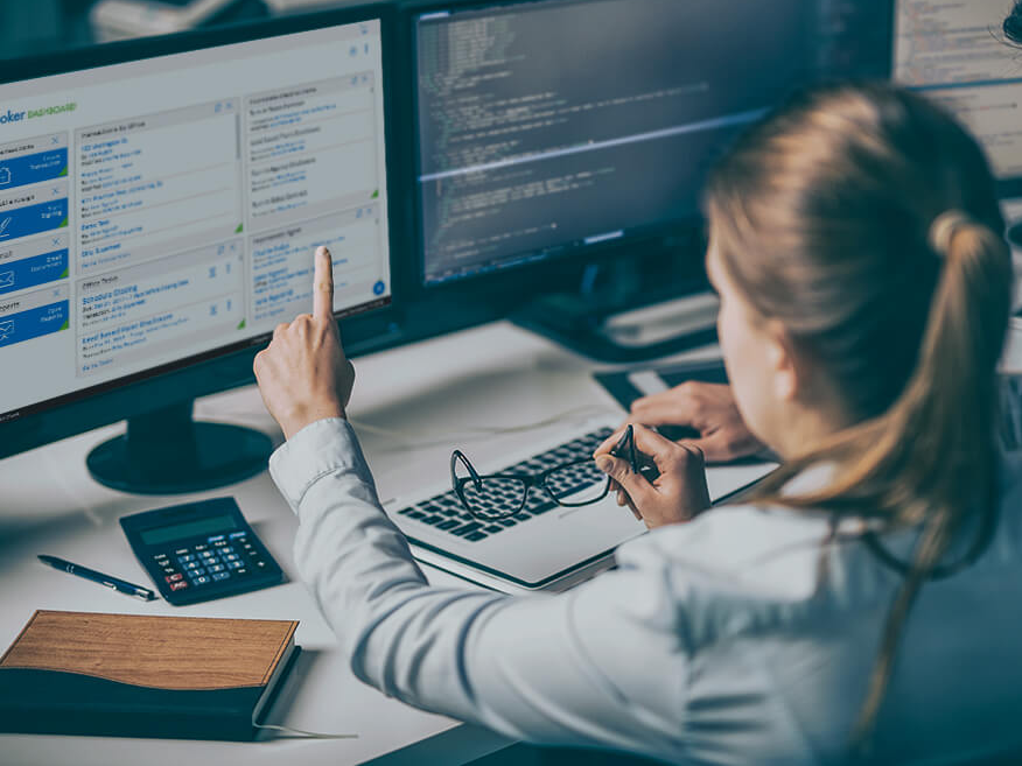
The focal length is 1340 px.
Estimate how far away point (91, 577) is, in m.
1.18
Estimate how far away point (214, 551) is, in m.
1.22
